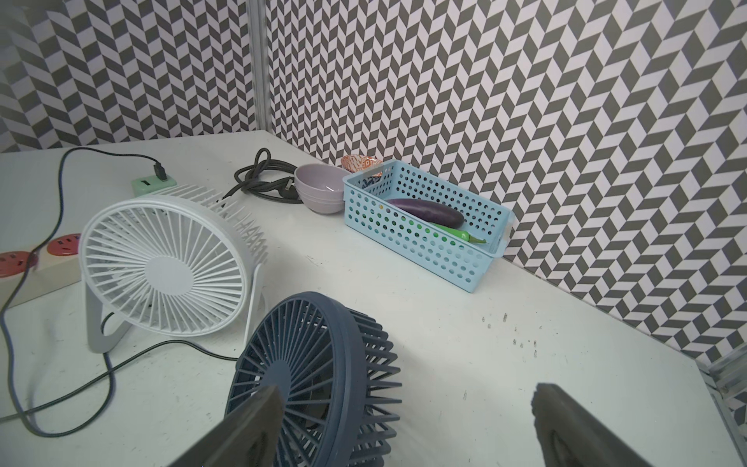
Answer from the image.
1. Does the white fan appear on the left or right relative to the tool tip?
left
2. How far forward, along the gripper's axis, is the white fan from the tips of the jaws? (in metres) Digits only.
0.137
